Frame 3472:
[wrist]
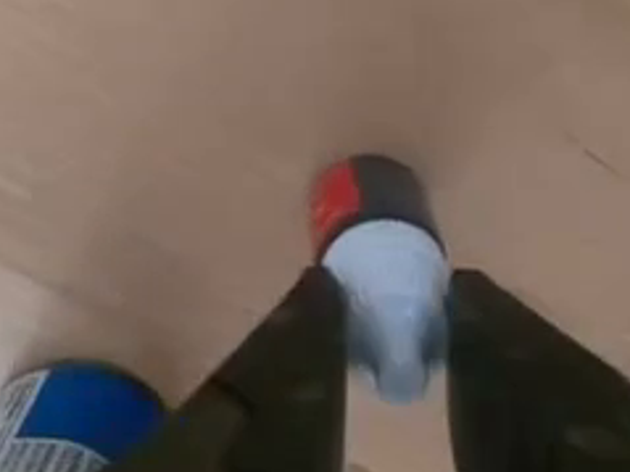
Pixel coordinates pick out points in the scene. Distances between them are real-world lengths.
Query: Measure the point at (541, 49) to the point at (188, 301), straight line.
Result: About 75 millimetres.
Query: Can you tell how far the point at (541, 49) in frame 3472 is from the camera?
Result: 135 millimetres from the camera.
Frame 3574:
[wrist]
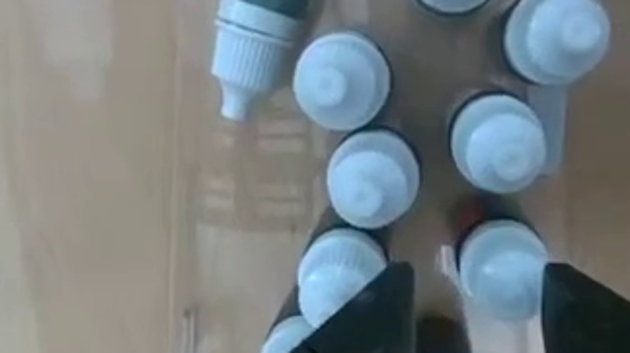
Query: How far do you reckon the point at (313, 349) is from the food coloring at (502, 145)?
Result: Just about 63 millimetres.
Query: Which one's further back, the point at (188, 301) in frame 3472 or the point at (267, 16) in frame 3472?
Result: The point at (188, 301) in frame 3472 is deeper.
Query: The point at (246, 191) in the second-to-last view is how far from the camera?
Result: 147 millimetres, roughly.
